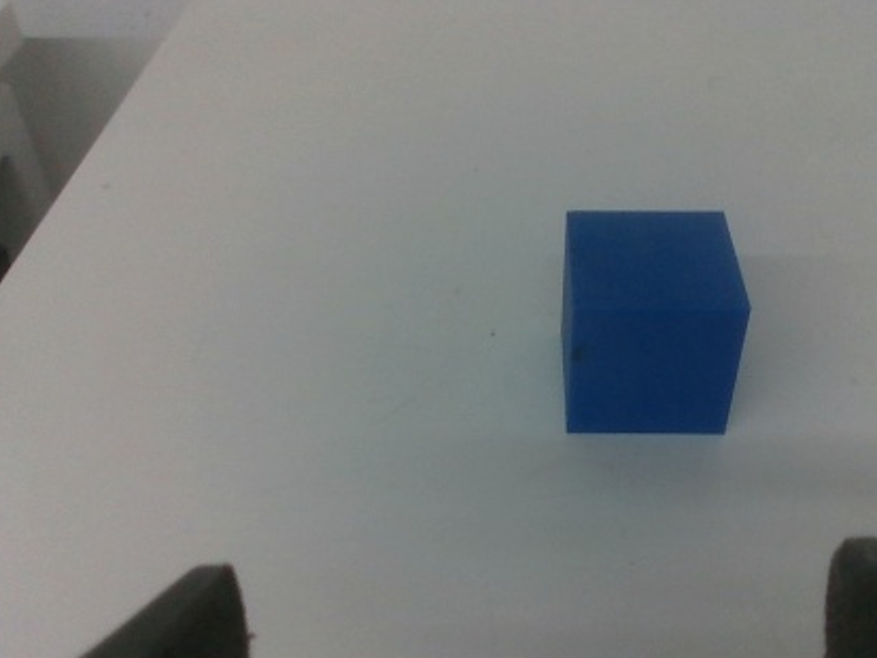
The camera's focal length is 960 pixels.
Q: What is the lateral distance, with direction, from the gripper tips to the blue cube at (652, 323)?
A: 33 mm right
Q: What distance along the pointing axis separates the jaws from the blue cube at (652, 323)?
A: 146 mm
